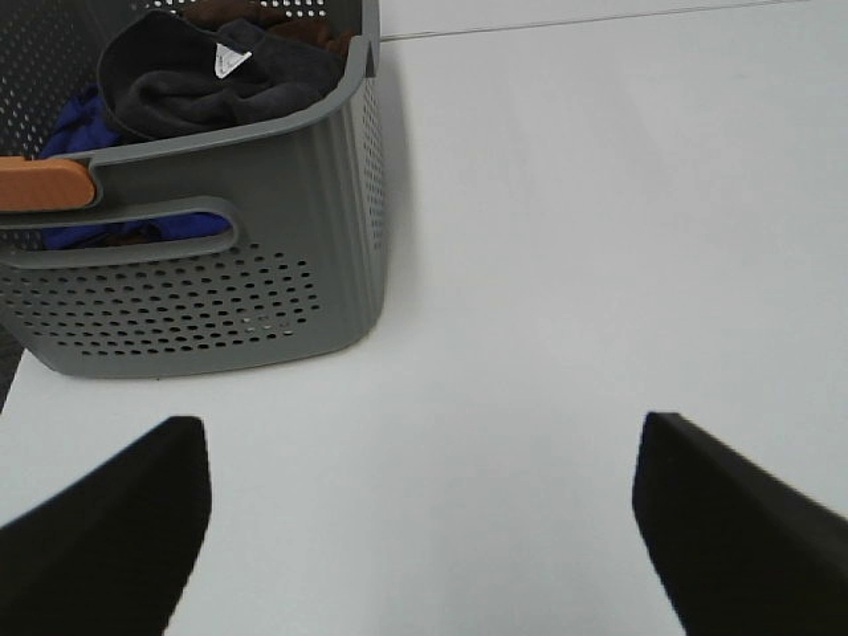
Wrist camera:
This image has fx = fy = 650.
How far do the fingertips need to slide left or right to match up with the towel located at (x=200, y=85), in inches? 5.8 inches left
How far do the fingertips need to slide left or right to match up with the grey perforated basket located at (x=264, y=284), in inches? 3.4 inches left
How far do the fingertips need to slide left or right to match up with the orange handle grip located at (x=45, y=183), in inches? 6.2 inches left
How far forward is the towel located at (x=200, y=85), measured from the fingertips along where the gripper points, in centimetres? 37.6 centimetres
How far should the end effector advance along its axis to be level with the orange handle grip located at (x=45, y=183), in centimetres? 17.8 centimetres
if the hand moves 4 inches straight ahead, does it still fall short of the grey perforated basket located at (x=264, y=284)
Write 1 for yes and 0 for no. 1
